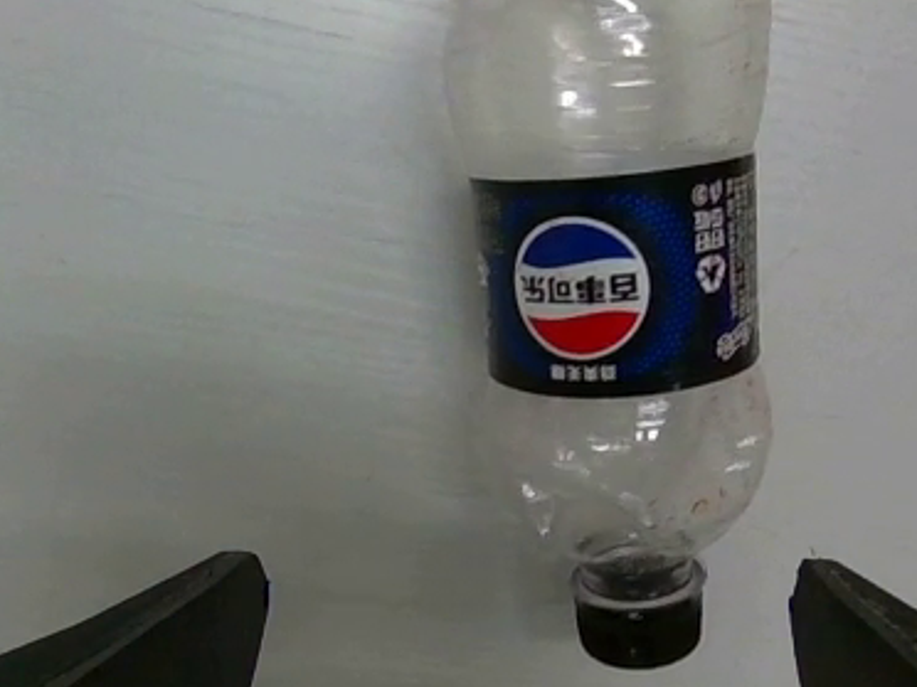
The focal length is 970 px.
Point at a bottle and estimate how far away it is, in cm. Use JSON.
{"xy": [607, 48], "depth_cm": 16.5}
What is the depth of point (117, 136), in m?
0.201
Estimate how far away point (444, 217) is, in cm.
21.8
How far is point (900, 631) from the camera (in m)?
0.109
